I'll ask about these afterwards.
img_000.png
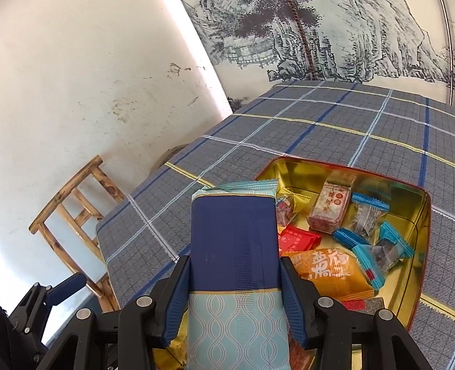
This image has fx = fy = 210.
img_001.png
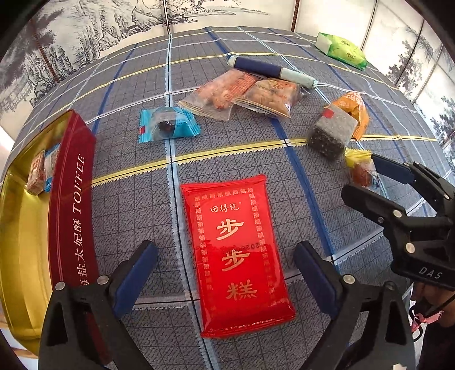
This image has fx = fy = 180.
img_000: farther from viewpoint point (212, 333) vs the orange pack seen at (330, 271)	The orange pack seen at (330, 271)
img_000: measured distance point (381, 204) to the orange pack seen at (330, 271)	3.9 in
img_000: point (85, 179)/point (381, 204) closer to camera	Point (381, 204)
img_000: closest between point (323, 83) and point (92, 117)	Point (323, 83)
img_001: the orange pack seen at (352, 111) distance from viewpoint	5.7 in
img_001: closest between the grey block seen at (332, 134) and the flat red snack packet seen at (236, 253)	The flat red snack packet
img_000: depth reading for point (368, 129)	11.9 in
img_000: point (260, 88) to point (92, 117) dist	28.8 in
